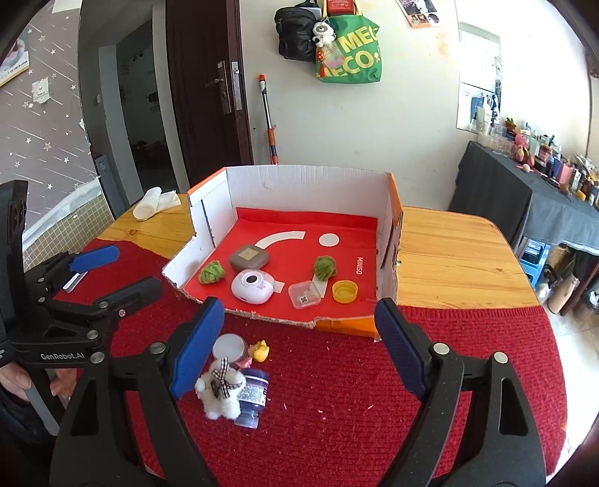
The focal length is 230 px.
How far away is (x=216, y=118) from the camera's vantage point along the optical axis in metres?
1.01

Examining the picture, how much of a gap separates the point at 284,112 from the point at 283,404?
54.78 inches

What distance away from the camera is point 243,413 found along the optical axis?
0.504 ft

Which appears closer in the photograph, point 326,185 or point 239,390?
point 239,390

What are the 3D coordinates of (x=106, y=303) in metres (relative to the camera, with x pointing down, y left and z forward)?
(0.038, 0.112, 0.097)

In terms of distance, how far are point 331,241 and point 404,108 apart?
1.11 metres

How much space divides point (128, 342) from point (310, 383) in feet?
0.79

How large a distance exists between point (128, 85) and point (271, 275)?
5.67 metres

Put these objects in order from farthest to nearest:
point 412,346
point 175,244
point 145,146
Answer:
point 145,146, point 175,244, point 412,346

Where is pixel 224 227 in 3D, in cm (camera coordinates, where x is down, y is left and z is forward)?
(-2.0, 13.3, 40.6)

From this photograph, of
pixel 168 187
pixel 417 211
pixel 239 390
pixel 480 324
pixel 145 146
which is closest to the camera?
pixel 239 390

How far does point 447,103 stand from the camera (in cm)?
91.6

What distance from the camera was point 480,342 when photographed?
0.19 meters

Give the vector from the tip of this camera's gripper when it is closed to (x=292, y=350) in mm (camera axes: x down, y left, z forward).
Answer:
(83, 7, 99)

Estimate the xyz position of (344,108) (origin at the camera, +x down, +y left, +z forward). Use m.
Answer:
(-0.730, -0.262, 1.128)

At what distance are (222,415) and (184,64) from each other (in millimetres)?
1562

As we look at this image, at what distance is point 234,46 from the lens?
72.0cm

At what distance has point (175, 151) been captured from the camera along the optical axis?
1.60 m

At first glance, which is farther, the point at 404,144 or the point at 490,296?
the point at 404,144

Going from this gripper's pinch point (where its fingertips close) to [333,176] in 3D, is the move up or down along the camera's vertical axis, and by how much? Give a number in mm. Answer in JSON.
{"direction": "up", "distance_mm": 134}

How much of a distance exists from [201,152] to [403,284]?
139.4cm

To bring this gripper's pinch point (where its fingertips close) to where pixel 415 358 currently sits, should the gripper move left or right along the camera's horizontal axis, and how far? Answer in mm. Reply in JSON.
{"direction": "right", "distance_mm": 40}

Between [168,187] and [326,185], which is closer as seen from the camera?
[326,185]

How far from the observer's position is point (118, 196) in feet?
6.95

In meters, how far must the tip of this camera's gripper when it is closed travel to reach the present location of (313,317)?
0.13

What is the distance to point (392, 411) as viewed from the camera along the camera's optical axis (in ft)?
0.52

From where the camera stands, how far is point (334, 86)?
3.488 feet
